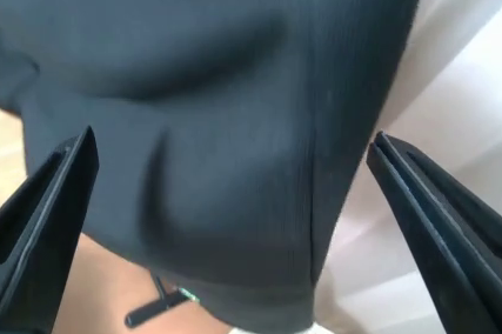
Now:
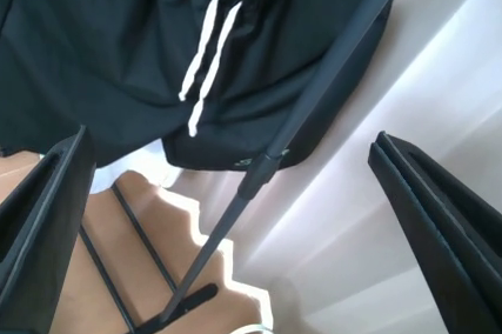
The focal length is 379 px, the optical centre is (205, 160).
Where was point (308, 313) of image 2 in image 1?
[342, 296]
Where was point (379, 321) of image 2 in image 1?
[417, 310]
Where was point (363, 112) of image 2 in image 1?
[420, 82]
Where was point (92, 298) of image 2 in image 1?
[125, 262]
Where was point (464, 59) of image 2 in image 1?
out of view
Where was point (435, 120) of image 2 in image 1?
out of view
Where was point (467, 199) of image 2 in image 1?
on the gripper
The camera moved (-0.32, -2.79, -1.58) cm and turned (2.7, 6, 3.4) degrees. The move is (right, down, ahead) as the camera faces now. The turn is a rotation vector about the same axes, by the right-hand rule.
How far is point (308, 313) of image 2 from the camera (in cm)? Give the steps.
In image 1: (342, 296)
Lens distortion: small
With the camera's turn undone = (342, 296) rotated by (-2.7, -6, -3.4) degrees = (309, 305)
Shift in y = 305 - 313 = -8 px, too small to triangulate
Depth ≈ 99.2 cm
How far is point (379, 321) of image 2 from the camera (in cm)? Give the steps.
In image 1: (417, 310)
Lens distortion: small
With the camera's turn undone = (417, 310) rotated by (-2.7, -6, -3.4) degrees = (380, 311)
Shift in y = 311 - 321 = -10 px
Pixels from centre = 311 - 160 = 151 px
Depth = (focal length * move down - pixels from centre * move ahead) / shift = (379 * (-2.79) - 151 * (-1.58)) / (-10) = (-1057.41 - (-238.58)) / (-10) = -818.83 / (-10) = 81.9 cm
